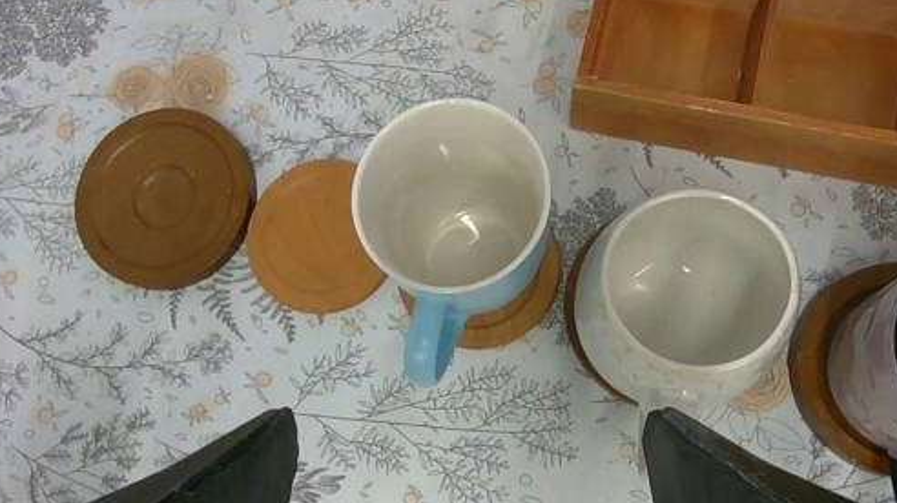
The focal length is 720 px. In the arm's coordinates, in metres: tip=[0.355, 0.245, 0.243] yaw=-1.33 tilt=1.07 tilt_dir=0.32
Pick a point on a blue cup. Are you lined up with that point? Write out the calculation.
Blue cup: at (453, 188)
Going straight down, the gripper lands at: (531, 455)
Gap right in the image ≈ -0.036 m
Gap up in the image ≈ 0.133 m
Image right, in the arm's axes = (cos(yaw), sin(yaw)) = (cos(-1.33), sin(-1.33)) = (0.238, -0.971)
Image up, in the arm's axes = (-sin(yaw), cos(yaw)) = (0.971, 0.238)
Move = gap right × image right + gap up × image up = -0.036 × (0.238, -0.971) + 0.133 × (0.971, 0.238) = (0.121, 0.067) m
Target = tip + move = (0.355, 0.245) + (0.121, 0.067) = (0.476, 0.312) m
Distance to move = √(0.121² + 0.067²) = 0.138 m
Lined up (within 0.02 m)? 0.138 ≥ 0.02, so no
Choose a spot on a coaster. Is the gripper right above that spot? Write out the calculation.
Coaster: at (164, 197)
Going straight down, the gripper lands at: (531, 455)
Gap right in the image ≈ -0.213 m
Gap up in the image ≈ 0.149 m
Image right, in the arm's axes = (cos(yaw), sin(yaw)) = (cos(-1.33), sin(-1.33)) = (0.238, -0.971)
Image up, in the arm's axes = (-sin(yaw), cos(yaw)) = (0.971, 0.238)
Move = gap right × image right + gap up × image up = -0.213 × (0.238, -0.971) + 0.149 × (0.971, 0.238) = (0.094, 0.242) m
Target = tip + move = (0.355, 0.245) + (0.094, 0.242) = (0.449, 0.487) m
Distance to move = √(0.094² + 0.242²) = 0.260 m
Lined up (within 0.02 m)? 0.260 ≥ 0.02, so no
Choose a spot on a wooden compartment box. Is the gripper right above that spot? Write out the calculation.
Wooden compartment box: at (735, 46)
Going straight down, the gripper lands at: (531, 455)
Gap right in the image ≈ 0.116 m
Gap up in the image ≈ 0.224 m
Image right, in the arm's axes = (cos(yaw), sin(yaw)) = (cos(-1.33), sin(-1.33)) = (0.238, -0.971)
Image up, in the arm's axes = (-sin(yaw), cos(yaw)) = (0.971, 0.238)
Move = gap right × image right + gap up × image up = 0.116 × (0.238, -0.971) + 0.224 × (0.971, 0.238) = (0.245, -0.059) m
Target = tip + move = (0.355, 0.245) + (0.245, -0.059) = (0.600, 0.186) m
Distance to move = √(0.245² + (-0.059)²) = 0.252 m
Lined up (within 0.02 m)? 0.252 ≥ 0.02, so no
